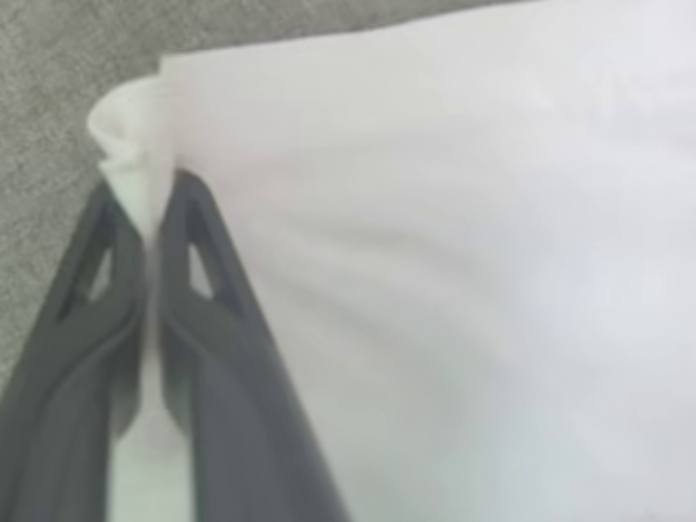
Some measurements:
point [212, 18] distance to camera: 121 mm.
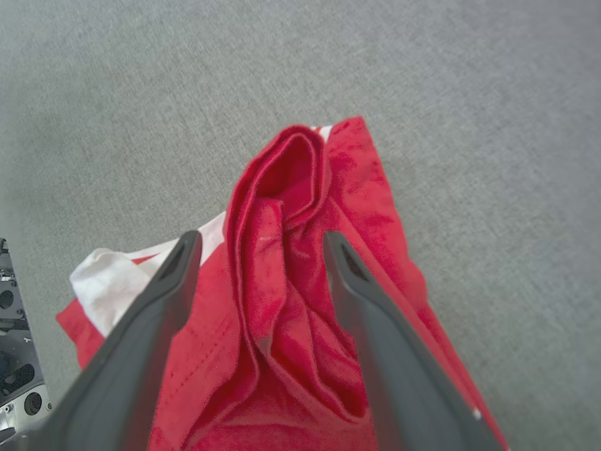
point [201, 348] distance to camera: 121 mm.
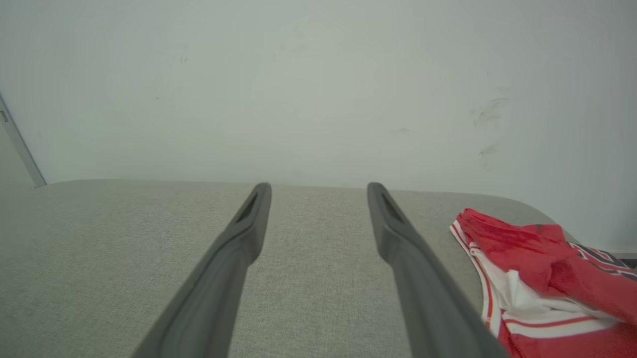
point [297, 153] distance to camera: 668 mm.
